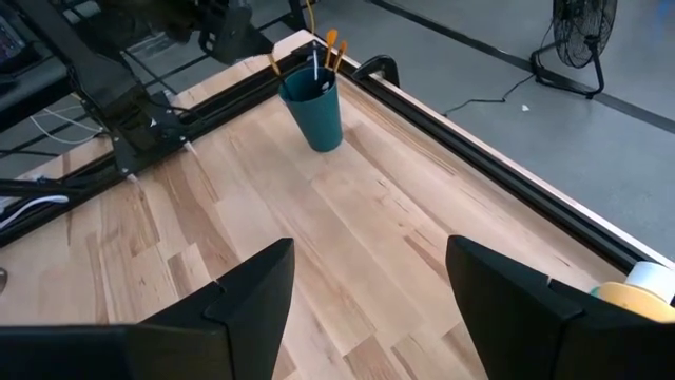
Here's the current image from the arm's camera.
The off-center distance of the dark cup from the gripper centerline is 5.3 cm left.
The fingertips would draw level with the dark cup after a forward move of 36.6 cm.
